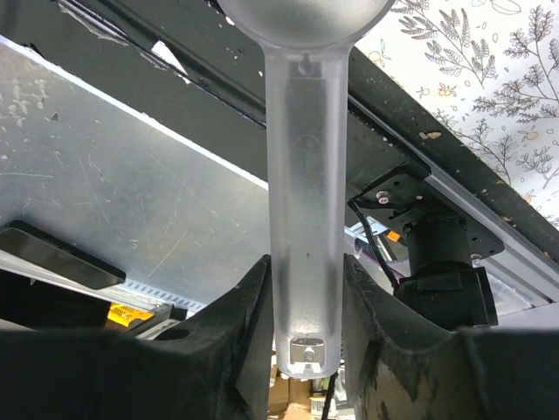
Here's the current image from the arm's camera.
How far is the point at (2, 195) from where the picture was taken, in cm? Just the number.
45.3
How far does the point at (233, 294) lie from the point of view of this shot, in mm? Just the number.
99
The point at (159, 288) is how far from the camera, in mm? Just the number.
622
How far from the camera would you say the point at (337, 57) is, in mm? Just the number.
106
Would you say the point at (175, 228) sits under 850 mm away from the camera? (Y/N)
Y.
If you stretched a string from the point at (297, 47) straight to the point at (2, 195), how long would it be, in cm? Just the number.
47.4
